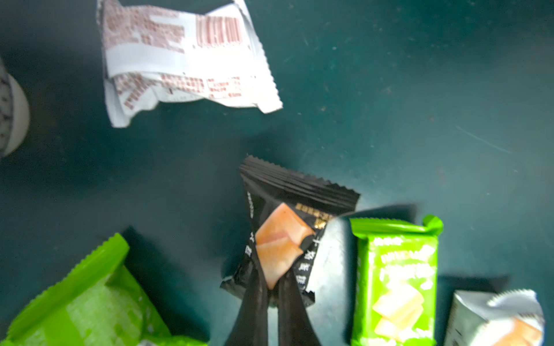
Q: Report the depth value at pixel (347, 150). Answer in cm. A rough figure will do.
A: I'd say 12 centimeters.
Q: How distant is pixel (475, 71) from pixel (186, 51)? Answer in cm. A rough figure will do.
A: About 17 centimeters apart.
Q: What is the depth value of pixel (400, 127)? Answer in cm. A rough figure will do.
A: Roughly 12 centimeters from the viewpoint.
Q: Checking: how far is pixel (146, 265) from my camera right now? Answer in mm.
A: 111 millimeters.
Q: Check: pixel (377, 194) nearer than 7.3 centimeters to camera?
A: no
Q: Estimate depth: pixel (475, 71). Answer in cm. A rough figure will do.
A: Roughly 12 centimeters.
